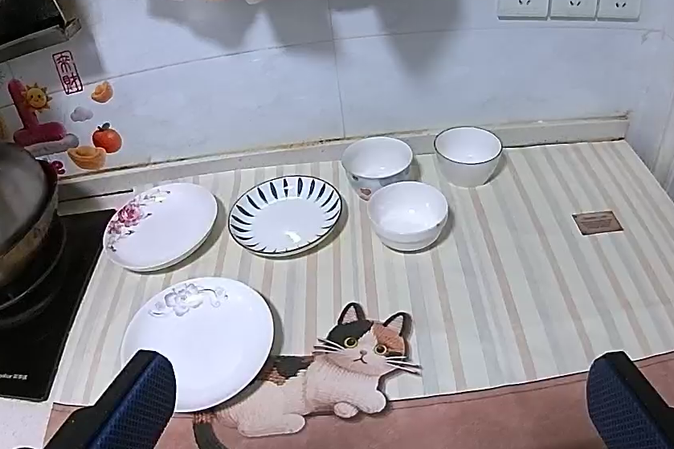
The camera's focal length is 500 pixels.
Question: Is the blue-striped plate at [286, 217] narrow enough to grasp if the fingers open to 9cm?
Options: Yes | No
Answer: No

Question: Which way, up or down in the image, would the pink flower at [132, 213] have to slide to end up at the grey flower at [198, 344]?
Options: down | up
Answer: down

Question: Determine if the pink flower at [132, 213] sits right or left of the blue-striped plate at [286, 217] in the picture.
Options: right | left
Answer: left

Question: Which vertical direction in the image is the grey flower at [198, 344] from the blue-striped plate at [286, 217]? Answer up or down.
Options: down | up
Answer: down

